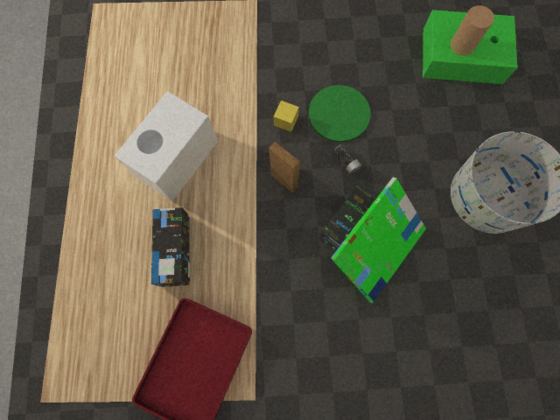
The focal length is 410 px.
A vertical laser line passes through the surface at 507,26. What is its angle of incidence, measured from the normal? About 0 deg
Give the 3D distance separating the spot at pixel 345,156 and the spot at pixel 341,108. About 0.07 m
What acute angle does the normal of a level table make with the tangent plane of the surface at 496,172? About 90 deg
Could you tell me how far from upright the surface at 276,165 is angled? About 0 deg
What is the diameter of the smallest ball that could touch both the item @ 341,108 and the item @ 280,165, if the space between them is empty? About 0.08 m
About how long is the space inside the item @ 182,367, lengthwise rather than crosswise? About 0.12 m
